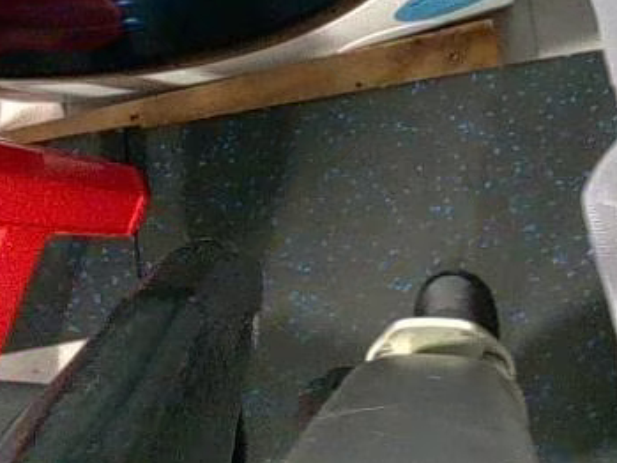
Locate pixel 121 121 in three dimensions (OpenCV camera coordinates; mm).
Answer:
(-190, -114, 749)

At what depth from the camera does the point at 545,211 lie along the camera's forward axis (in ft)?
1.894

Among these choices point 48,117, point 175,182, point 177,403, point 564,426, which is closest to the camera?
point 177,403

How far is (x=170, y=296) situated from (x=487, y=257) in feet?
1.762

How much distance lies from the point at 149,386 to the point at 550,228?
0.553m

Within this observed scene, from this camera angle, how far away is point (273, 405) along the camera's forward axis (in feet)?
2.102

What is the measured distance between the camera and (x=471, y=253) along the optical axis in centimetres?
59.3

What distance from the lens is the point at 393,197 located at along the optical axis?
609 millimetres

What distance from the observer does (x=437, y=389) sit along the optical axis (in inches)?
8.13

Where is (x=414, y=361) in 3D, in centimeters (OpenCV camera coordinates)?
(3.7, 4.5, 24.8)

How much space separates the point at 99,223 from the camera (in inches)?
24.81

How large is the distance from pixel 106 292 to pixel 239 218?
146 millimetres

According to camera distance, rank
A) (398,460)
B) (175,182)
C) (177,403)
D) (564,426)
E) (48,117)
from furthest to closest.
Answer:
(48,117)
(175,182)
(564,426)
(398,460)
(177,403)

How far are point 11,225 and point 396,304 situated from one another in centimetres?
30.7

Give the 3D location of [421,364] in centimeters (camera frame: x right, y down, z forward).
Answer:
(3.9, 4.6, 24.3)

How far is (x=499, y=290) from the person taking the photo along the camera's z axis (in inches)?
23.13

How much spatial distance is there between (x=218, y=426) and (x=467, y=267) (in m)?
0.532

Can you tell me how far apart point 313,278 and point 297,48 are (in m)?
0.203

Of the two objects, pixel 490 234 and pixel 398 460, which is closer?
pixel 398 460

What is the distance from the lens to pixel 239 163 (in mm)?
647

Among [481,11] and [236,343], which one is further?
[481,11]

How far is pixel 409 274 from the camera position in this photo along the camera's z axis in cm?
60.7

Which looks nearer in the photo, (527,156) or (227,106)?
(527,156)
